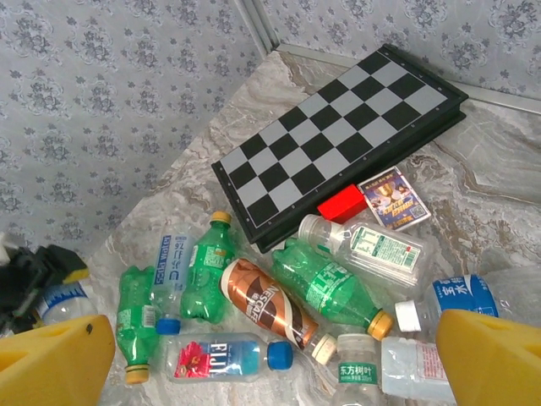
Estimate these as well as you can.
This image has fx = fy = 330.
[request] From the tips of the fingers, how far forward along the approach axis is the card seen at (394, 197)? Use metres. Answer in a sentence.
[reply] The gripper's remaining advance to be level with the card seen at (394, 197) is 0.328 metres.
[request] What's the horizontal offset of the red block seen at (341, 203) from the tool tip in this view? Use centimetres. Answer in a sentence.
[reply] Taken left-right from the claw, the red block seen at (341, 203) is located 9.5 centimetres right.
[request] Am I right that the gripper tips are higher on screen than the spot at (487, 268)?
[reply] No.
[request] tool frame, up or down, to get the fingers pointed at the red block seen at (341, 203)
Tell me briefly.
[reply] Move the gripper down.
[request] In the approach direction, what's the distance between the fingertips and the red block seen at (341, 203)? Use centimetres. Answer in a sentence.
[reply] Depth-wise, along the approach, the red block seen at (341, 203) lies in front of the fingers by 33.6 centimetres.
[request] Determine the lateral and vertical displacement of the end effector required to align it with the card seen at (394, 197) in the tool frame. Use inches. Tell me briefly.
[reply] Move 6.4 inches right and 4.2 inches down.
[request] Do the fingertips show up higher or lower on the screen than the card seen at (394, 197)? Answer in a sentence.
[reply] In the image, the fingertips appear lower than the card seen at (394, 197).
